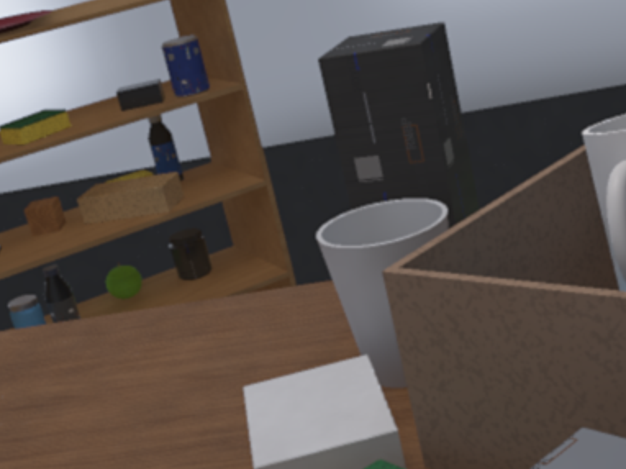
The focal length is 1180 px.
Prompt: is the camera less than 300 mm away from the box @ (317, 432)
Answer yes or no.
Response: no

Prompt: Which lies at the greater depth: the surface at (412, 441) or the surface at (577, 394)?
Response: The surface at (412, 441) is the farther one.

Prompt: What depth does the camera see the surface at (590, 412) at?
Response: 558 mm.

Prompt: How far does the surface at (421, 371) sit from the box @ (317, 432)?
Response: Best guess: 75 mm.

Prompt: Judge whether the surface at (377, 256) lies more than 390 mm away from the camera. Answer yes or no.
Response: yes

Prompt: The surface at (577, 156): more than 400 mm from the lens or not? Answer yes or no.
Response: yes

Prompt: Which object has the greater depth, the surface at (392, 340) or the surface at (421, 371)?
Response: I think the surface at (392, 340).

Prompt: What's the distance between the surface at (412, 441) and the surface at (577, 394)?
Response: That's roughly 157 mm.

